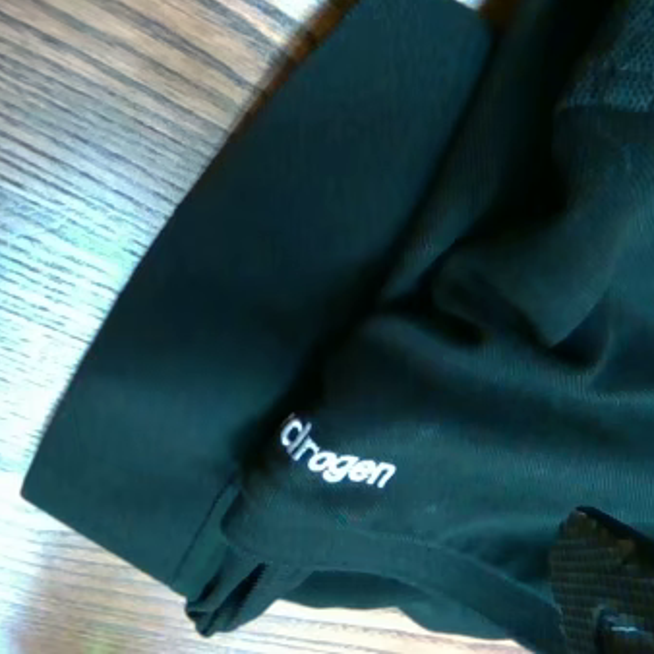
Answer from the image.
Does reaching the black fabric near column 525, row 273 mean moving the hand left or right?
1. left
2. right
2
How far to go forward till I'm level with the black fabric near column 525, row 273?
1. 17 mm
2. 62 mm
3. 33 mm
2
